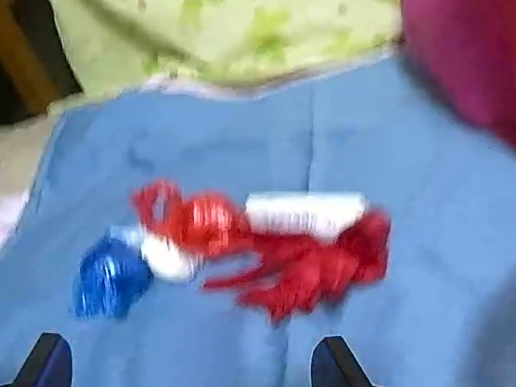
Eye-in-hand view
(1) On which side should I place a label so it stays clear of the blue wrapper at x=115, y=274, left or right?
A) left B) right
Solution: B
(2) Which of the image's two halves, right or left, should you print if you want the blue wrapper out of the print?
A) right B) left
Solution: A
